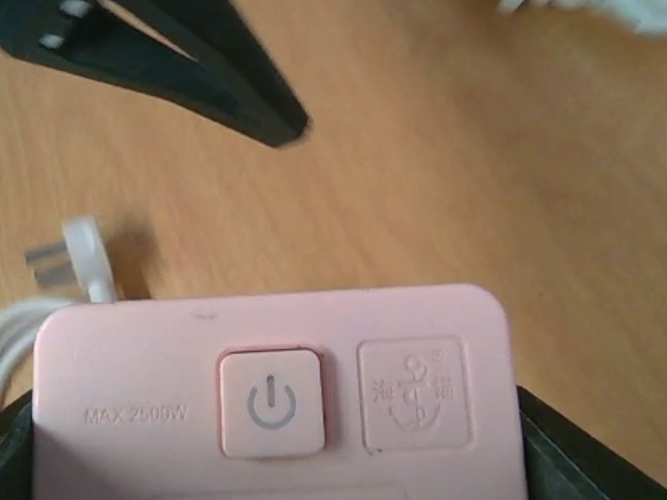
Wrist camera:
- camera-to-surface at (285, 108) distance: 15.6 centimetres
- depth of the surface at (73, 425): 7.4 centimetres
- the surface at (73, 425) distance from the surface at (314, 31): 29.3 centimetres
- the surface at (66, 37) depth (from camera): 14.9 centimetres
